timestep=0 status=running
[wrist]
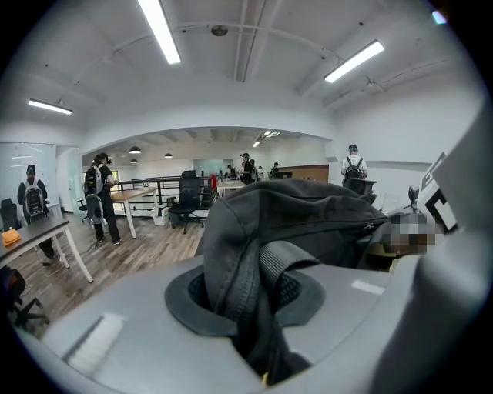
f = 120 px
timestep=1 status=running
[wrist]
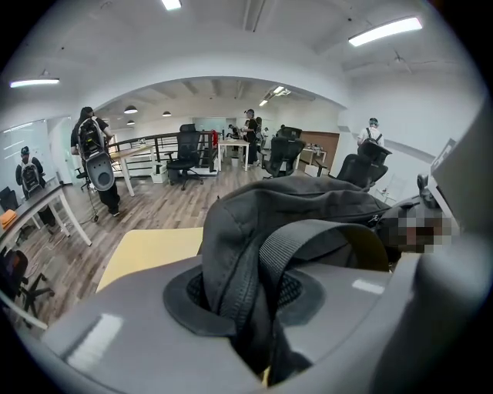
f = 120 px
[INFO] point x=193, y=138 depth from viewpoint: 2.05 metres.
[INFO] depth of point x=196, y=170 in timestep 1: 2.69 metres.
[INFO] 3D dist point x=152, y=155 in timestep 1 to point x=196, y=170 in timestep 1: 1.11 metres.
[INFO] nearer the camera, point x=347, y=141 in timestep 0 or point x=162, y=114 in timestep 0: Point x=162, y=114 in timestep 0.
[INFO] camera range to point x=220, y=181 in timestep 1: 2.41 metres.
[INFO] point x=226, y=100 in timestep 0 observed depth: 2.30 metres.
